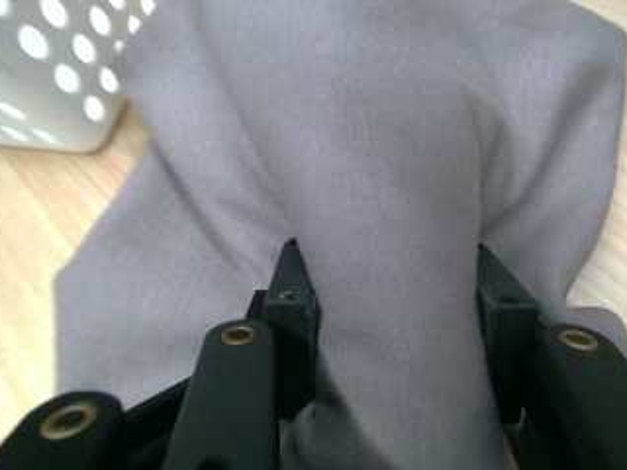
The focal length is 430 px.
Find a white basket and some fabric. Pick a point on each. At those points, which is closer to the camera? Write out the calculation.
White basket: pixel (20, 81), depth ≈ 13.2 cm
Fabric: pixel (388, 130), depth ≈ 8.3 cm
Comparison: 8.3 < 13.2
Answer: fabric
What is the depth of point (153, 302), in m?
0.127
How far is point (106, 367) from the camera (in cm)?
11.4
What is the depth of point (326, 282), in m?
0.079
